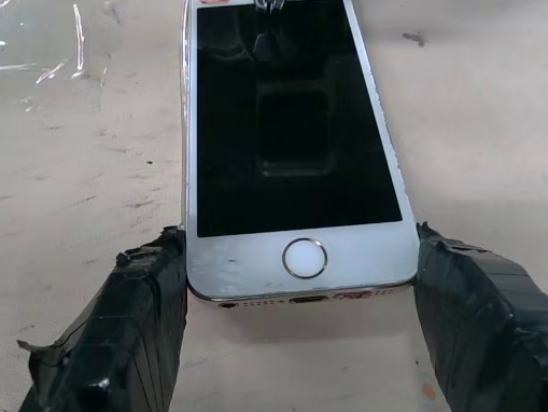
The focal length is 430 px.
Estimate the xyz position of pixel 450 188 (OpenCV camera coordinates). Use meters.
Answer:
(0.052, -0.005, 0.127)

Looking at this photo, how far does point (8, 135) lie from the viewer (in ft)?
0.419

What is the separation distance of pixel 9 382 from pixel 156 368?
5.7 centimetres

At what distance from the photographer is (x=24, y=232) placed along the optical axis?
0.383 feet

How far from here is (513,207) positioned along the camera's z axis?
12.6cm

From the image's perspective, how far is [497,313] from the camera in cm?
6.5

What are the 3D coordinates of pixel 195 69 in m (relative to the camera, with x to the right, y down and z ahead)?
(-0.025, -0.043, 0.133)

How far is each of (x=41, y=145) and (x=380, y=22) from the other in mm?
122

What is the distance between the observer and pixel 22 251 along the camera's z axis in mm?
114

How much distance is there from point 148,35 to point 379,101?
0.082 meters

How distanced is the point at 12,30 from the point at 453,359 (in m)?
0.166

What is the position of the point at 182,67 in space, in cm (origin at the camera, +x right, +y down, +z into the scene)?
(-3.1, -4.6, 14.2)

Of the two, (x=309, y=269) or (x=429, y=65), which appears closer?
(x=309, y=269)

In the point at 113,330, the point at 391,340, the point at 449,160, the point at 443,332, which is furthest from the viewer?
the point at 449,160

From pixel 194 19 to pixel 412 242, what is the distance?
0.101m

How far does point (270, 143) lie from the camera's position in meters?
0.116

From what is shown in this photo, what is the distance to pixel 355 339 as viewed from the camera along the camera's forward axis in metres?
0.106

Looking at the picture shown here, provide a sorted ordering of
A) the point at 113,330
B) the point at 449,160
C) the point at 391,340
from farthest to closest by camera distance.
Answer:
the point at 449,160 → the point at 391,340 → the point at 113,330

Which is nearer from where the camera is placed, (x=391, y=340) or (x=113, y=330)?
(x=113, y=330)

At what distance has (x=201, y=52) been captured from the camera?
135mm

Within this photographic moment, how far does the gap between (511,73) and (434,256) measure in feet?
0.311

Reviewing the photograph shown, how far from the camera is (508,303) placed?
65 millimetres
